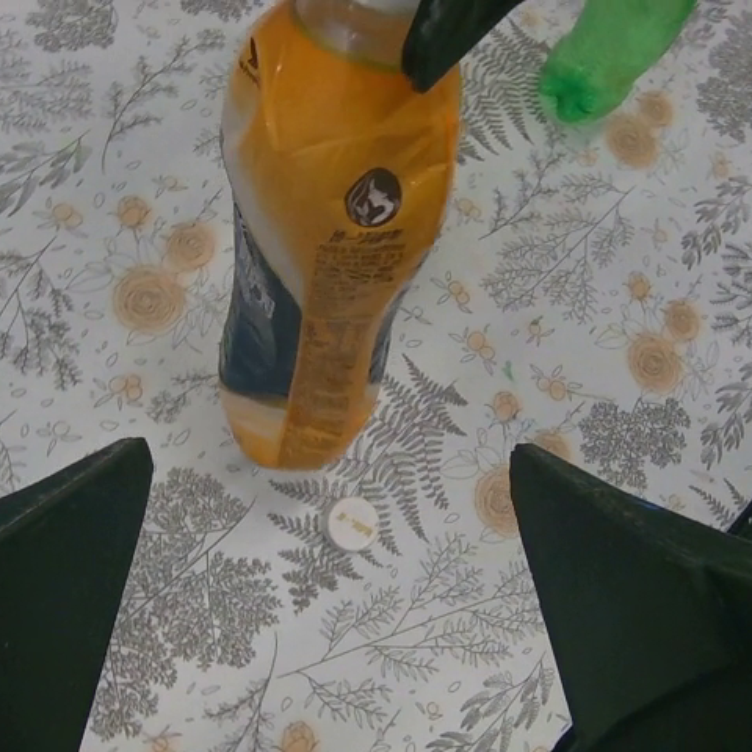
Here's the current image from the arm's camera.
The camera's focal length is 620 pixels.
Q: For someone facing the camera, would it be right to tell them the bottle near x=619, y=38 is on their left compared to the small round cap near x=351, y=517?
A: yes
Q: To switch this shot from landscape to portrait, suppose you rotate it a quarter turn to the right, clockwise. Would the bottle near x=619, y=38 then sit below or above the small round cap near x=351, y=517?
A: below
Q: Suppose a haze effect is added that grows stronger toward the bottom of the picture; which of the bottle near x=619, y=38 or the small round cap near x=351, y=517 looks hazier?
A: the small round cap
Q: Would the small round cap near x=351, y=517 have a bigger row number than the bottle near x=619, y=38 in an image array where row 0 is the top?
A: yes
